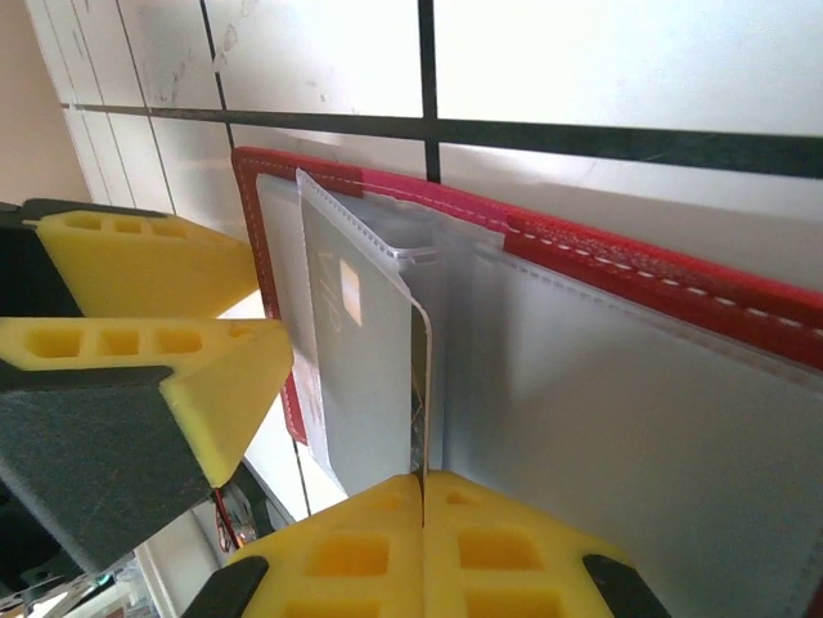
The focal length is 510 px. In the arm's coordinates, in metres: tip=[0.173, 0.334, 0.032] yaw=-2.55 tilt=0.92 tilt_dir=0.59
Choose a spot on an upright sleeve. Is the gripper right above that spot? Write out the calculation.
Upright sleeve: at (367, 374)
Spot straight below the gripper: (486, 462)
Error right in the picture ≈ -0.026 m
Error up in the picture ≈ 0.014 m
Picture right, in the arm's axes = (cos(yaw), sin(yaw)) = (cos(-2.55), sin(-2.55)) = (-0.830, -0.558)
Picture up, in the arm's axes = (-sin(yaw), cos(yaw)) = (0.558, -0.830)
Move = error right × picture right + error up × picture up = -0.026 × (-0.830, -0.558) + 0.014 × (0.558, -0.830) = (0.029, 0.003) m
New position = tip + move = (0.173, 0.334) + (0.029, 0.003) = (0.202, 0.337) m
Distance to move = √(0.029² + 0.003²) = 0.029 m
Lined up (within 0.02 m)? 0.029 ≥ 0.02, so no
